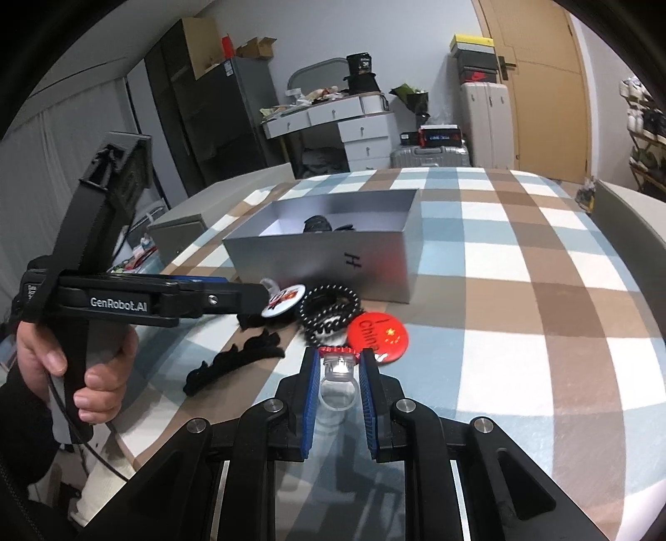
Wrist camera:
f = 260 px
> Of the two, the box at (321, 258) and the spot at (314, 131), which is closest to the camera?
The box at (321, 258).
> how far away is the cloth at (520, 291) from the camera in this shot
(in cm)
17.7 cm.
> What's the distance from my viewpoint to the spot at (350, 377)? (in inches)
4.9 in.
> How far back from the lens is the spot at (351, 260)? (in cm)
19.5 cm.
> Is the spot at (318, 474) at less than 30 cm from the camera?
Yes.
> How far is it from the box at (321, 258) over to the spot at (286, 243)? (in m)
0.032 m.
